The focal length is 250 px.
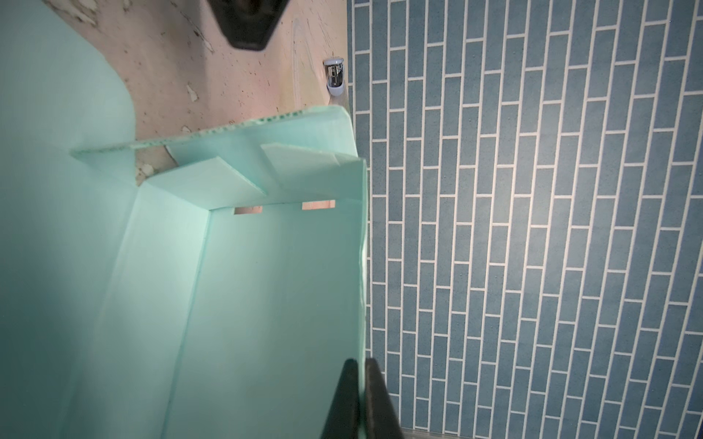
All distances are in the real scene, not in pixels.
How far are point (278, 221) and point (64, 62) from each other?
0.325ft

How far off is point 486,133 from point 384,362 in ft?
2.006

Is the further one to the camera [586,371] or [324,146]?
[586,371]

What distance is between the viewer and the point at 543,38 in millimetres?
518

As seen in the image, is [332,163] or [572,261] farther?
[572,261]

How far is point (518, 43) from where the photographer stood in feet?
1.729

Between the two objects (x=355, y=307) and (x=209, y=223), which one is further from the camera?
(x=209, y=223)

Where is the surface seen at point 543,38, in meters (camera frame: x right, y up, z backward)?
(0.387, 0.376, -0.518)

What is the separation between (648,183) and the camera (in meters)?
0.525

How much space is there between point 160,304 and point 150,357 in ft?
0.076

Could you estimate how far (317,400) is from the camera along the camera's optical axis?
117 millimetres

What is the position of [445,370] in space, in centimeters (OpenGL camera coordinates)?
(23.8, -35.5, -67.1)

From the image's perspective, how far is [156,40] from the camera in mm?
126

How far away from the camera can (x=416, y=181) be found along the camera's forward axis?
0.607 m

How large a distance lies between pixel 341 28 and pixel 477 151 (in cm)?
38.1

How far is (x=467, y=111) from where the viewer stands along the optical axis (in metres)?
0.563

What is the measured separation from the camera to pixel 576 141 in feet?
1.757

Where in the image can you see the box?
[266, 285]
